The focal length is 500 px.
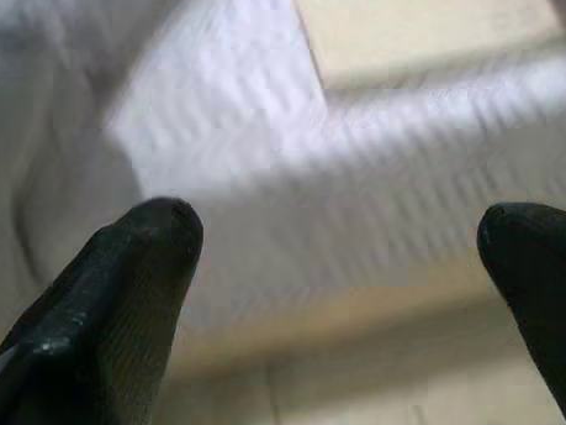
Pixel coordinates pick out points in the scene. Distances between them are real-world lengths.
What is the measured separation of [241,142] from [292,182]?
0.052 meters

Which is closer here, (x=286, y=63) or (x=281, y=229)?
(x=286, y=63)

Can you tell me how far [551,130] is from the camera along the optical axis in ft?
1.213

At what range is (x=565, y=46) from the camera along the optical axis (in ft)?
1.059

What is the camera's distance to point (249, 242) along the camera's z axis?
40.8 centimetres

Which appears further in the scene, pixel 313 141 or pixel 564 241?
pixel 313 141

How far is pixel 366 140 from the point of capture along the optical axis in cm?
34.7

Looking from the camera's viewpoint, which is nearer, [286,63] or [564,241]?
[564,241]

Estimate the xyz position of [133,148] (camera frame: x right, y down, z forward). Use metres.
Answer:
(-0.097, -0.042, 0.332)

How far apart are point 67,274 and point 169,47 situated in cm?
31.2

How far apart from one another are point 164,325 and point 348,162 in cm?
28.4

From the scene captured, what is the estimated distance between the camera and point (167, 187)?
1.144 feet

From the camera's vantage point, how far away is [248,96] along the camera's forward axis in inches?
12.88

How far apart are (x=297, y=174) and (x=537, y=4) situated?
0.646 ft

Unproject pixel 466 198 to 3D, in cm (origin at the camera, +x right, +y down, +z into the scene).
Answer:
(14.9, -1.1, 40.0)

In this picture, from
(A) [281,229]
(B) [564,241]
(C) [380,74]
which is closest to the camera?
(B) [564,241]

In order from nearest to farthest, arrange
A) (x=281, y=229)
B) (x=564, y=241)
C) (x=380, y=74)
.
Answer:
(x=564, y=241)
(x=380, y=74)
(x=281, y=229)

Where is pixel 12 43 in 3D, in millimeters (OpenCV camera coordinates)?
(-200, -125, 376)

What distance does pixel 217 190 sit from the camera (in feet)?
1.179

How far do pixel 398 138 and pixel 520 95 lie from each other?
3.60 inches

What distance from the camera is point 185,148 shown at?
33.3 centimetres

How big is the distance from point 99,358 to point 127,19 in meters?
0.362

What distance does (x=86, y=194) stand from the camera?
345 millimetres
